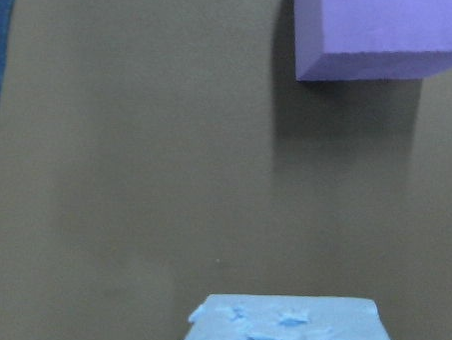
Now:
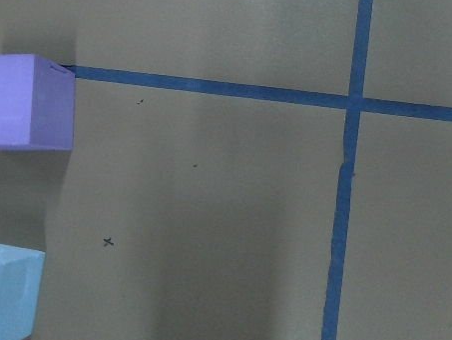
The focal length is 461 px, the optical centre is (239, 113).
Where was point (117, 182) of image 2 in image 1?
out of view
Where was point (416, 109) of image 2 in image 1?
out of view
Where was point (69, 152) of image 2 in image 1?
[419, 82]
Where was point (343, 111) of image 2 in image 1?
out of view
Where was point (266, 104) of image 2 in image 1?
out of view
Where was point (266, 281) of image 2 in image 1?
out of view
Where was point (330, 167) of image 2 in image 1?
out of view
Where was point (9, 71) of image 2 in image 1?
out of view
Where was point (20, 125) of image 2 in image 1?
out of view
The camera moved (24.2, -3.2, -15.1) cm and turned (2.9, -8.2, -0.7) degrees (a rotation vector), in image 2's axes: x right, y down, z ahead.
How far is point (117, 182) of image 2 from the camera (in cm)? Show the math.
In image 1: out of view, so can't triangulate
Depth ≈ 34.3 cm
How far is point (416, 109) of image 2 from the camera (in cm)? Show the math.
In image 1: out of view, so can't triangulate
Depth ≈ 32.8 cm
